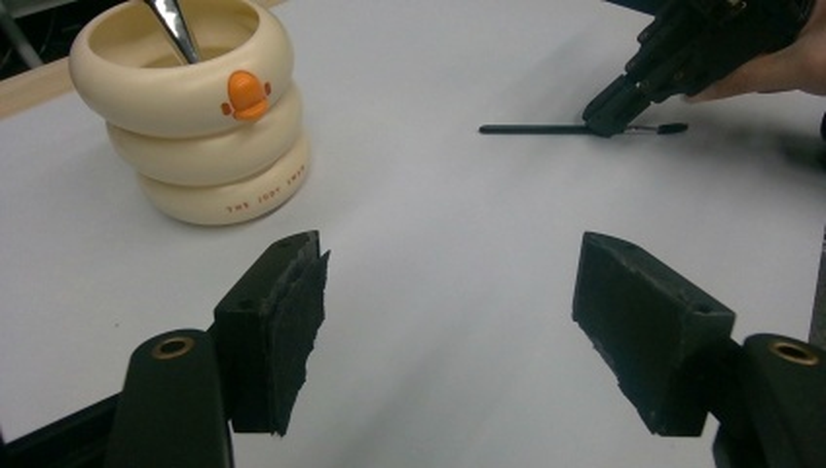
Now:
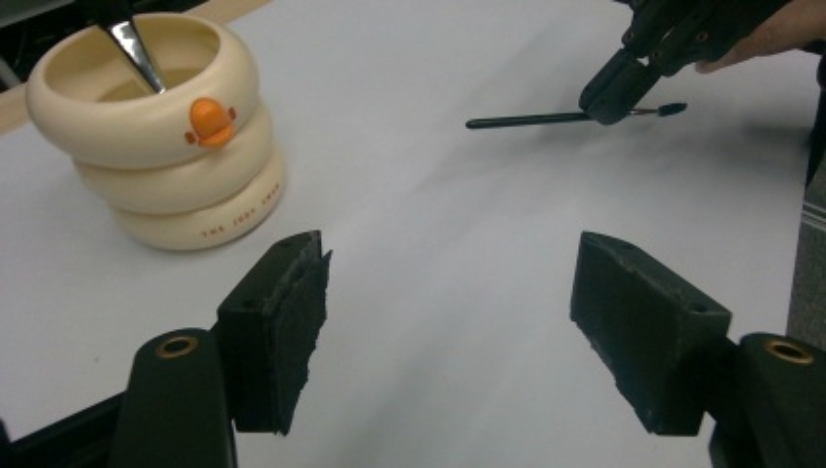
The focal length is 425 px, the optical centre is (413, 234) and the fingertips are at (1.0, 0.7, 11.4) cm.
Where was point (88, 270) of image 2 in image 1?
[113, 239]
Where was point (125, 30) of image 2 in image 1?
[168, 4]
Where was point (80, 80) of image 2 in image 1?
[120, 51]
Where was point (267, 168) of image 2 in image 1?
[294, 150]
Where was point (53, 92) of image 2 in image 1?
[97, 56]
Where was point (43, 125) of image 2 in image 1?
[84, 87]
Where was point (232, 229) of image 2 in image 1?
[257, 206]
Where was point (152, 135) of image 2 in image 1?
[189, 103]
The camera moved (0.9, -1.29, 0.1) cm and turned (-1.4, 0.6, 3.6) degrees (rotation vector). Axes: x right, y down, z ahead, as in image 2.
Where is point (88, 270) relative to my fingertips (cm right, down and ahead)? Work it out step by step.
In image 1: (113, 239)
Lens distortion: small
Corrected for the turn = (113, 239) rotated by (1.4, -0.6, -3.6) degrees = (107, 248)
Disparity in y = 248 - 270 = -22 px
Pixels from centre = 248 - 234 = 14 px
Depth = (focal length × move down - pixels from centre × move ahead) / disparity = (425 × (-1.29) - 14 × 0.1) / (-22) = (-548.25 - 1.4) / (-22) = -549.65 / (-22) = 25.0 cm
Right of the camera ≈ -19.3 cm
Down from the camera ≈ 2.1 cm
Offset = (right, down, depth) - fingertips = (-19.3, 2.1, 25.0) - (1.0, 0.7, 11.4) = (-20.3, 1.4, 13.6) cm
Between the fingers? no
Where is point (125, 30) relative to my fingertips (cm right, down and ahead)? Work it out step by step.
In image 1: (168, 4)
Lens distortion: small
Corrected for the turn = (168, 4) rotated by (1.4, -0.6, -3.6) degrees = (144, 5)
Disparity in y = 5 - 30 = -25 px
Pixels from centre = 5 - 234 = -229 px
Depth = (focal length × move down - pixels from centre × move ahead) / disparity = (425 × (-1.29) - (-229) × 0.1) / (-25) = (-548.25 - (-22.9)) / (-25) = -525.35 / (-25) = 21.0 cm
Right of the camera ≈ -14.4 cm
Down from the camera ≈ -10.2 cm
Offset = (right, down, depth) - fingertips = (-14.4, -10.2, 21.0) - (1.0, 0.7, 11.4) = (-15.4, -10.9, 9.6) cm
Between the fingers? no
